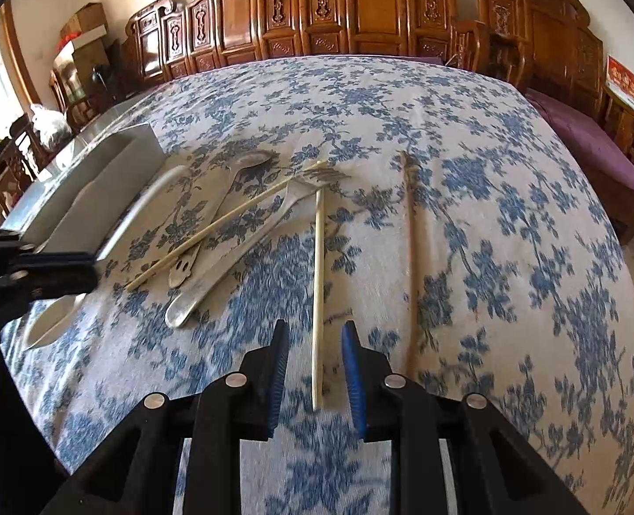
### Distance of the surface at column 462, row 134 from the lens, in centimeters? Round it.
25cm.

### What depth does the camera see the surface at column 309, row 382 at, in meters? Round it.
0.13m.

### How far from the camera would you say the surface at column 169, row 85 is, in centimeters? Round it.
61cm.

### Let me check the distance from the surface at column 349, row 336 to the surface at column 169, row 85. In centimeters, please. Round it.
88cm.

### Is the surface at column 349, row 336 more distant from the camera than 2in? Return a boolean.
True

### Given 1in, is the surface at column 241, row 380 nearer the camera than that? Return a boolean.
False

